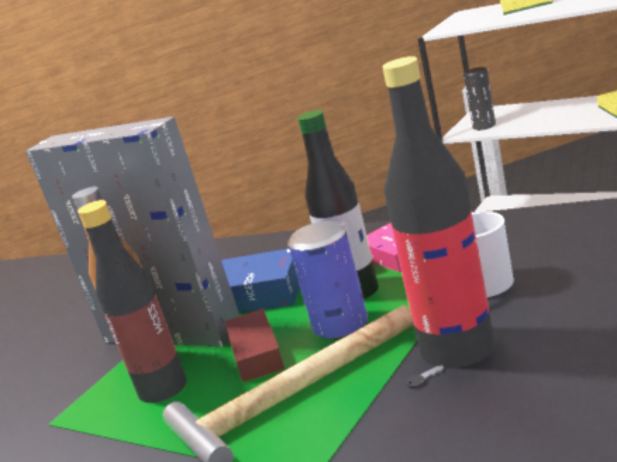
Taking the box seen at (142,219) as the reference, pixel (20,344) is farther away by 19.9 centimetres.
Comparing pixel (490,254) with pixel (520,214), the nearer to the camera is pixel (490,254).
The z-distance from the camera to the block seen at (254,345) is 89.3 centimetres.
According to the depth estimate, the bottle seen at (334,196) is 93.8 centimetres from the camera.
